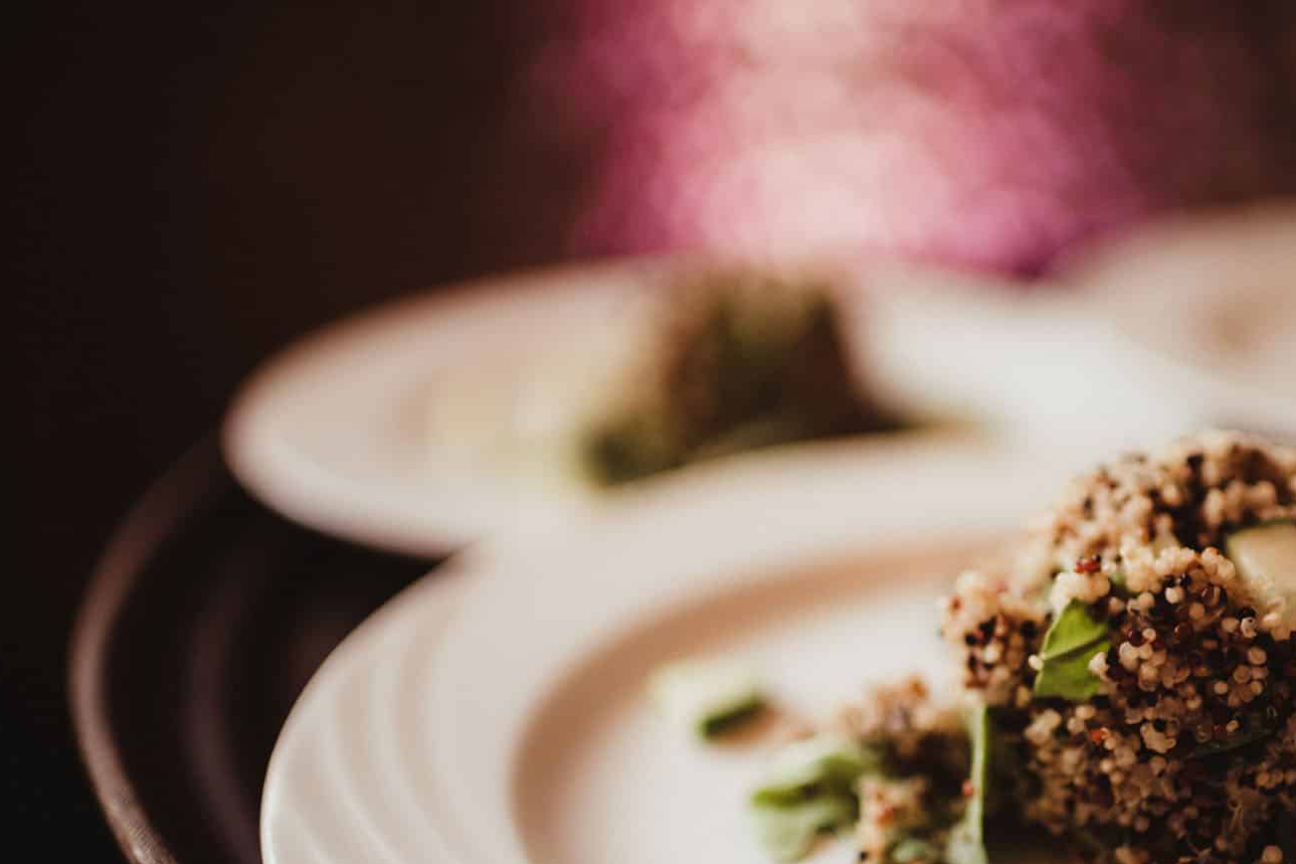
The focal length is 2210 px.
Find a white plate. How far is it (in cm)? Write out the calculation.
Location: (546, 337)
Opposite edges: (224, 437), (1176, 423)
Size in pixels = sqrt((1176 - 224)**2 + (437 - 423)**2) = 952 px
Real size ~ 24.8 cm
Distance from the camera = focal length * real size / size in pixels = 2210 * 24.8 / 952 = 57.6 cm
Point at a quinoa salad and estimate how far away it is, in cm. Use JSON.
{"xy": [1187, 700], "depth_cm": 33.8}
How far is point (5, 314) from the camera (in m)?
0.720
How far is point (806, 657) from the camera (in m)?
0.425
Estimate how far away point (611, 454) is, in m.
0.525
